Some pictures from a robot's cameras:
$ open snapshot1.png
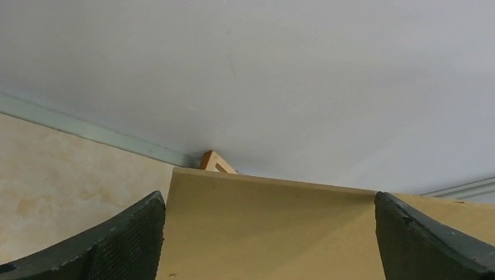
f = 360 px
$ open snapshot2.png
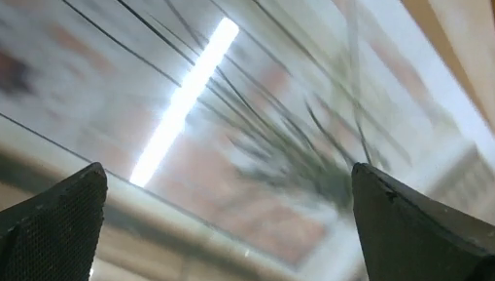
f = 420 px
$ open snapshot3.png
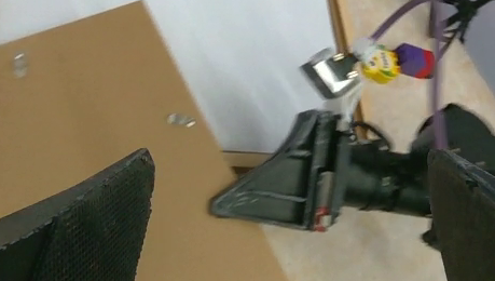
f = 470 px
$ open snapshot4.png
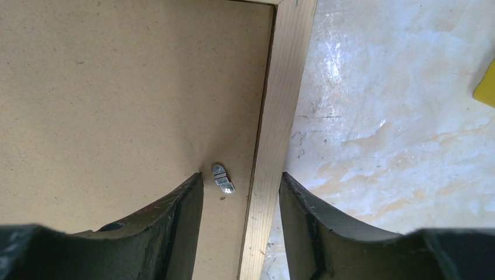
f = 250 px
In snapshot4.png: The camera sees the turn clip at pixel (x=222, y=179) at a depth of 15 cm.
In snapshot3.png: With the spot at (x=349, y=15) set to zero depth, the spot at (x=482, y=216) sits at -54 cm.
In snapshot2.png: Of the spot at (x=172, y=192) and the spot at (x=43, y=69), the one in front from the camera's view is the spot at (x=43, y=69).
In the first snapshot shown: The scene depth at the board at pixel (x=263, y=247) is 18 cm.
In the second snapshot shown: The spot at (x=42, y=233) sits 10 cm from the camera.
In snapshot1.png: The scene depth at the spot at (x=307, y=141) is 58 cm.
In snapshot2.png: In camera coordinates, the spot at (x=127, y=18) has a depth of 18 cm.
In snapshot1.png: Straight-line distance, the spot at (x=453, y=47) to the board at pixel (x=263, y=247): 34 cm.
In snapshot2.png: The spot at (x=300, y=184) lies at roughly 27 cm from the camera.
